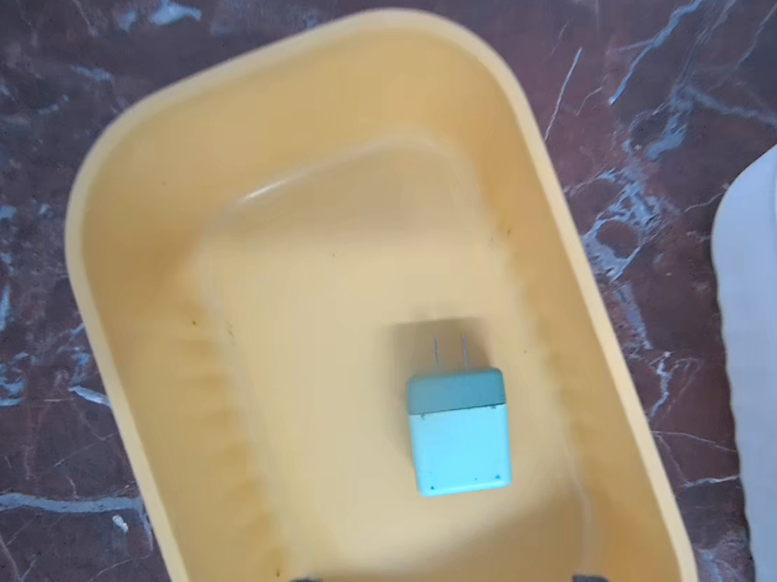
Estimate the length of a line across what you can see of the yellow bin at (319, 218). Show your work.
Actual size ~ 16.3 cm
Opposite edges: (142, 497), (611, 330)
Size in the image = sqrt((611 - 142)**2 + (497 - 330)**2) = 498 px
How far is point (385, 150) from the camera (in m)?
0.220
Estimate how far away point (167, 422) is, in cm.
17.1
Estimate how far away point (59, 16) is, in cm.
22.8
